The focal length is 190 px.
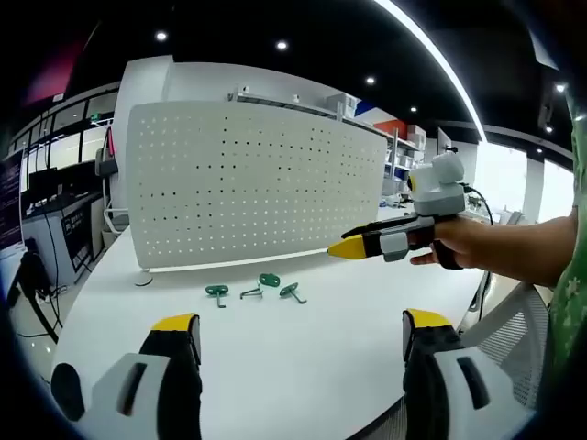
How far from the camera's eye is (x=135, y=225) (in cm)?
30.5

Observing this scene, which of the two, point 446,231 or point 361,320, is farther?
point 361,320

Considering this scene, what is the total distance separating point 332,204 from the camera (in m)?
0.531

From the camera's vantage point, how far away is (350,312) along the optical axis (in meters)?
0.322

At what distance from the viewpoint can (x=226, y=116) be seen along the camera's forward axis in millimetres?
333

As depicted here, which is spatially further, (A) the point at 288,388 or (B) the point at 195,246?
(B) the point at 195,246

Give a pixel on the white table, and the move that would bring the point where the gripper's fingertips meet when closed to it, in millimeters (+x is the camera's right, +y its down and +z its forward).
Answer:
(313, 367), offset (22, 140, 83)

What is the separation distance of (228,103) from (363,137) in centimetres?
38.5

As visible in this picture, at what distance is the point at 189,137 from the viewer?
1.025 feet

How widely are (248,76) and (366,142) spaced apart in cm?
279.5

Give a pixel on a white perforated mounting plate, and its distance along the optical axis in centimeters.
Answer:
[249,188], 40.9 centimeters

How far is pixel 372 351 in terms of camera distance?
231 millimetres

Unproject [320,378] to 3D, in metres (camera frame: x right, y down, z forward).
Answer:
(0.028, 0.197, 0.190)

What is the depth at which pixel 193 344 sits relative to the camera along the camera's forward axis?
0.249 ft

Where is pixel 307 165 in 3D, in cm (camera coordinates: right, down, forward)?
(2.2, -14.4, 45.8)

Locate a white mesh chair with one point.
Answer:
[515, 321]

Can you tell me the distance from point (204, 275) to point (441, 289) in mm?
579

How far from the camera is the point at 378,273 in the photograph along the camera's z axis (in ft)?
1.515

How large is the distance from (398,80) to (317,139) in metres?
3.688

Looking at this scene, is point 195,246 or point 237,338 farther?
point 195,246
